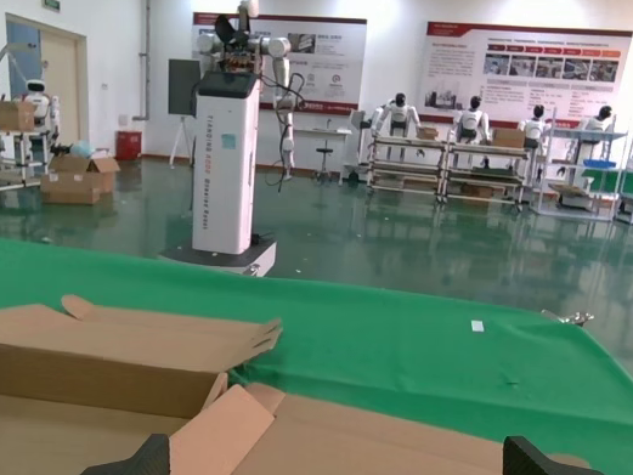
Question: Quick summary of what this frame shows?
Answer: An open cardboard box on a green-covered table in a robotics workspace, with several robots and wall posters in the background.

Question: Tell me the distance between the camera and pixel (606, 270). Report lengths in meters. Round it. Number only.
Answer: 3.9

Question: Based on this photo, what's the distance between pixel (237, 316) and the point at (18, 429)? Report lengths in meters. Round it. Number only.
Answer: 0.3

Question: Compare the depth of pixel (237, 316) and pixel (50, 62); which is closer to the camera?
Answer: pixel (237, 316)

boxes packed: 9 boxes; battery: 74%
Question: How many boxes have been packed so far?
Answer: 9 boxes

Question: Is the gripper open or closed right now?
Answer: It's open, with the two dark fingertips well apart at the bottom of the frame.

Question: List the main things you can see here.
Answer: An open cardboard box, a green table cover, a tall white robot, several humanoid robots, racks, smaller cardboard boxes and wall posters.

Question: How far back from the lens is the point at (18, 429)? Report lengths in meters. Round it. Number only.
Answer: 0.4

